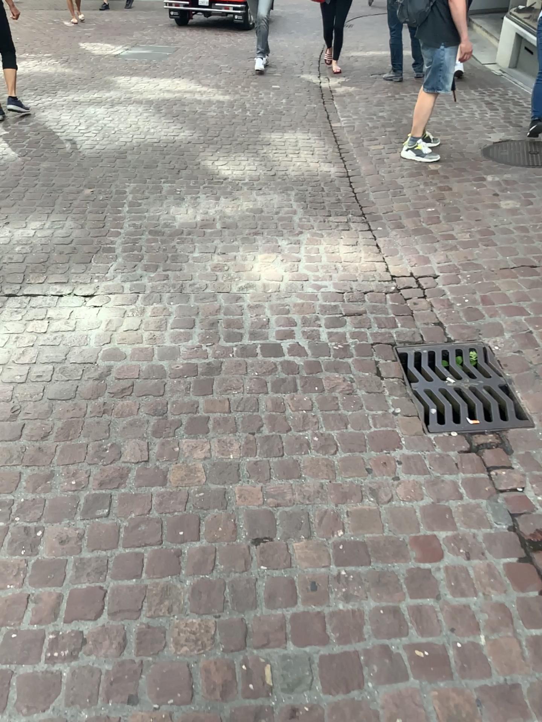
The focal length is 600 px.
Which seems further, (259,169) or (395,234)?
(259,169)

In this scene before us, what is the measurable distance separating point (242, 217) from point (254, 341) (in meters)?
1.28

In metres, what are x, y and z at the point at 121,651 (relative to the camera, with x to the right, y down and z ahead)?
(-0.35, 0.71, 1.42)

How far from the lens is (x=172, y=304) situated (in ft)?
8.83

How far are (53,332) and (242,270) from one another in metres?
0.96

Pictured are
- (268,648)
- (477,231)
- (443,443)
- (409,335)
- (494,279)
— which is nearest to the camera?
(268,648)

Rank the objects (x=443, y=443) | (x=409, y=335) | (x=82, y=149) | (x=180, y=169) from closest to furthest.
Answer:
(x=443, y=443) → (x=409, y=335) → (x=180, y=169) → (x=82, y=149)

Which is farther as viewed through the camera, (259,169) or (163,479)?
(259,169)

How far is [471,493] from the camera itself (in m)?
1.84

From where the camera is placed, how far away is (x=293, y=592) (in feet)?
5.09

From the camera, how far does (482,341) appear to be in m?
2.50

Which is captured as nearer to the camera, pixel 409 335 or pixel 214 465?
pixel 214 465

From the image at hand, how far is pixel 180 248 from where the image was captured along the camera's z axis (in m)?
3.15

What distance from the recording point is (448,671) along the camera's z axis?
1.40 meters

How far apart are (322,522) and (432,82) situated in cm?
327

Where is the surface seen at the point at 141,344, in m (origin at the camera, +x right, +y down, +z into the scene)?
(-0.52, -0.04, 2.44)

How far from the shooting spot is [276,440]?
202 centimetres

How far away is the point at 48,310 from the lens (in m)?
2.63

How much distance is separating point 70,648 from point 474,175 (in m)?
3.77

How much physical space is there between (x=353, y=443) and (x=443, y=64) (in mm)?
2991

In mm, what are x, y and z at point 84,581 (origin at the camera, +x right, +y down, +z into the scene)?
(-483, 595, 1564)

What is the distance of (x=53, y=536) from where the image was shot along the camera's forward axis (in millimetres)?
1678

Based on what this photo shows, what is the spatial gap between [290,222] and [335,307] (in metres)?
0.95
